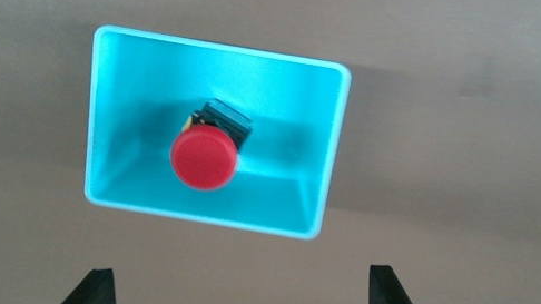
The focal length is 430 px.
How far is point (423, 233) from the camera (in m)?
0.34
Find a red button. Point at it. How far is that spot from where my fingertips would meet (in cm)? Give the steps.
Where the fingertips would meet: pixel (244, 277), depth ≈ 16.4 cm
Red button: pixel (205, 156), depth ≈ 24.3 cm
Ahead = object depth - fingertip depth = 24.3 - 16.4 = 7.9 cm
Right of the fingertips ≈ -2.7 cm
Down from the fingertips ≈ -3.8 cm
Straight-line distance = sqrt(ahead^2 + right^2 + down^2) = sqrt(7.9^2 + (-2.7)^2 + (-3.8)^2) = 9.2 cm
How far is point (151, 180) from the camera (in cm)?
29.5
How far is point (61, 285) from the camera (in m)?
0.36
